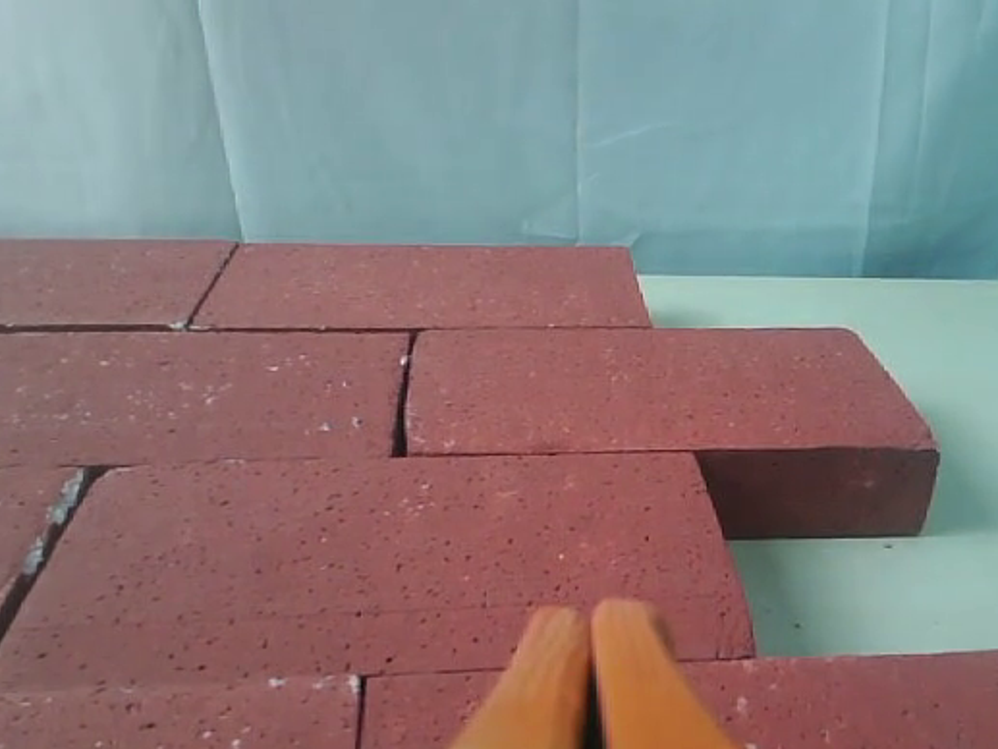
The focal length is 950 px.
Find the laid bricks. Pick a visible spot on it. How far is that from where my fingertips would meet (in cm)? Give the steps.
Where the fingertips would meet: pixel (596, 676), depth ~ 12.0 cm
Laid bricks: pixel (373, 549), depth ~ 34.3 cm
Ahead = object depth - fingertip depth = 34.3 - 12.0 = 22.3 cm
Right of the fingertips ~ -8.1 cm
Down from the fingertips ~ 1.3 cm
Straight-line distance = sqrt(ahead**2 + right**2 + down**2) = sqrt(22.3**2 + (-8.1)**2 + 1.3**2) = 23.8 cm
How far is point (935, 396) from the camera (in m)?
0.565
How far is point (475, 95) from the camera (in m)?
0.656
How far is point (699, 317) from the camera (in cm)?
64.5
